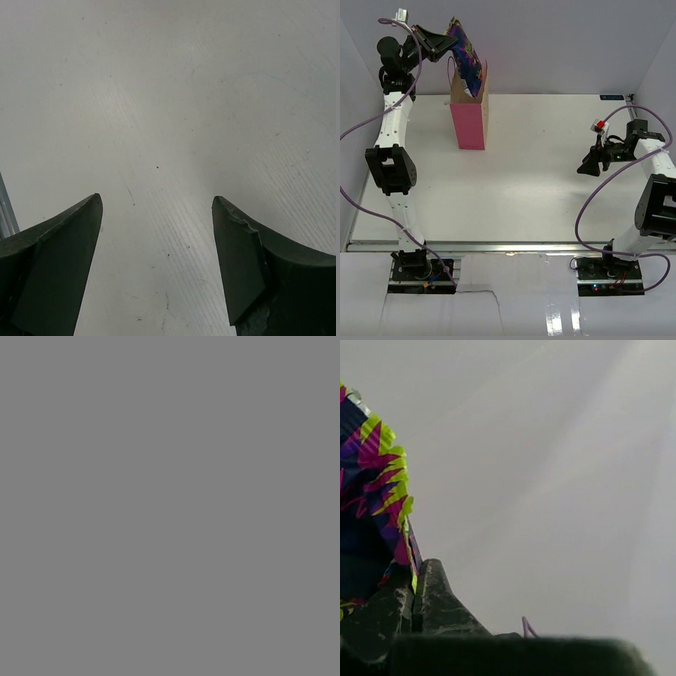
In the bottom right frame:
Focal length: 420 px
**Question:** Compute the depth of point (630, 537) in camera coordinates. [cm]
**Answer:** I'd estimate 89.1 cm.

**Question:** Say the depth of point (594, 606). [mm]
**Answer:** The camera is 910 mm from point (594, 606).

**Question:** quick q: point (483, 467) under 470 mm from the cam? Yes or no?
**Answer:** No.

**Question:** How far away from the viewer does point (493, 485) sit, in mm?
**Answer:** That's 906 mm.

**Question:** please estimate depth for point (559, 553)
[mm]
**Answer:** I'd estimate 908 mm.

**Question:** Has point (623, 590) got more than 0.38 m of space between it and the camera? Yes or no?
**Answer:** Yes.

